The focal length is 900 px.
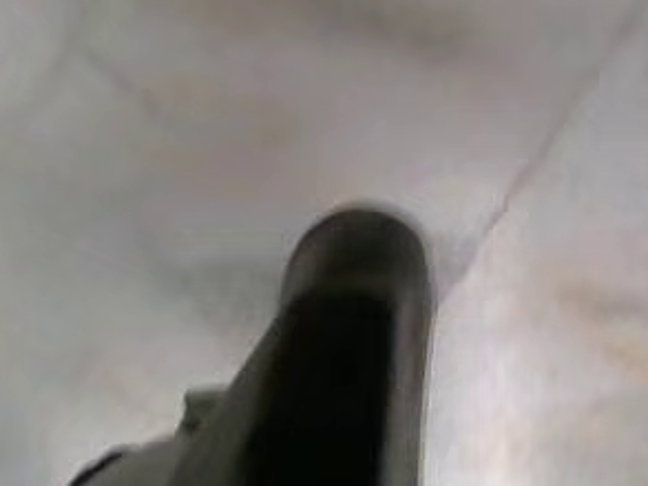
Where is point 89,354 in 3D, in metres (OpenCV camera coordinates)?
(-0.161, 0.077, 0.664)

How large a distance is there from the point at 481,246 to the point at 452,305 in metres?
0.05

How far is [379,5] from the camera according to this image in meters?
0.63

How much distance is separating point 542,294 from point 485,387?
0.08 metres

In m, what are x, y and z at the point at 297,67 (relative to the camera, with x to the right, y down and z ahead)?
(-0.017, -0.124, 0.637)

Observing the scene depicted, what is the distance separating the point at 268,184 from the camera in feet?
2.11

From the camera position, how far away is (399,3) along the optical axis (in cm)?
62.4

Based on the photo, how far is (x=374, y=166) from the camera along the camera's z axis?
632 mm

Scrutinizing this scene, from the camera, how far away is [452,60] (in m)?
0.62

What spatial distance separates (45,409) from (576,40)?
1.492 feet

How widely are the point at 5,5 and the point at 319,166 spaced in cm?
25.4

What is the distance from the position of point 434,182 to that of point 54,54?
11.26 inches

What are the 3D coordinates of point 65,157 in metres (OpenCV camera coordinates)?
(-0.180, -0.061, 0.664)

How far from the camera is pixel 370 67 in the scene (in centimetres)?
62.9

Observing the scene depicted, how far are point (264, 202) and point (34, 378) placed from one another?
8.00 inches

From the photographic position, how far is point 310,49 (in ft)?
2.08

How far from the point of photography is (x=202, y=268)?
65.1 cm

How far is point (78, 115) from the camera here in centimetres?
66.2
